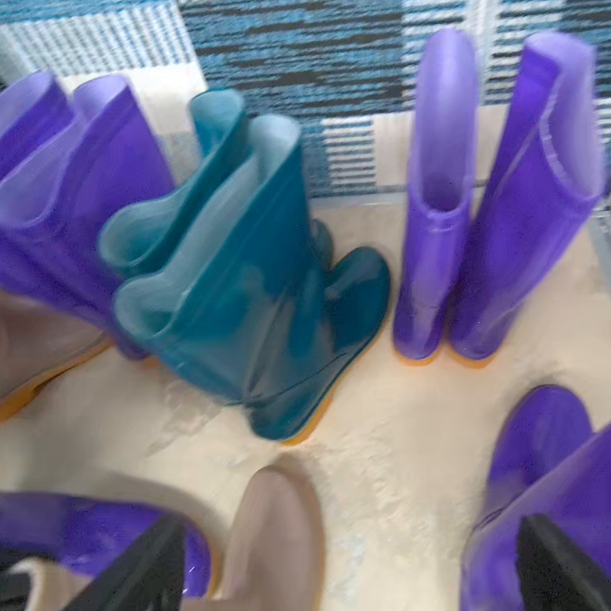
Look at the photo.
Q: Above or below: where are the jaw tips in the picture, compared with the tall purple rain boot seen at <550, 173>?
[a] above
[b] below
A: b
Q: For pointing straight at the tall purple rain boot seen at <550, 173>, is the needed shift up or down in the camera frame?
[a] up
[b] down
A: a
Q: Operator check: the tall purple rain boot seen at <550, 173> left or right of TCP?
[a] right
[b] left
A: a
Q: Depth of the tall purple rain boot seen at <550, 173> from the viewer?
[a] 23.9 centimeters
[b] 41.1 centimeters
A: a
